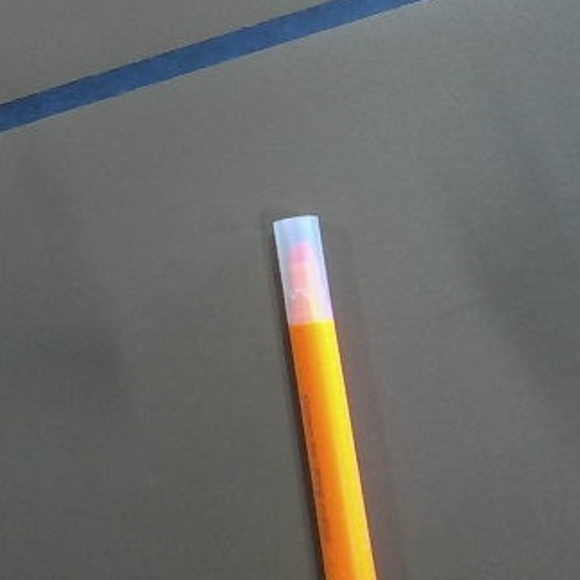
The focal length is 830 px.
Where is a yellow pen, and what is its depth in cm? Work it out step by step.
Position in the image: (341, 509)
Edge pixels: (301, 411), (345, 403)
Size in pixels = sqrt((345 - 301)**2 + (411 - 403)**2) = 45 px
Physical size ~ 1.4 cm
Distance = focal length * physical size / size in pixels = 830 * 1.4 / 45 = 25.8 cm
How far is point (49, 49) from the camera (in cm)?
28.4
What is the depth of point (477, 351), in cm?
26.5
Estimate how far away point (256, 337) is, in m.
0.27
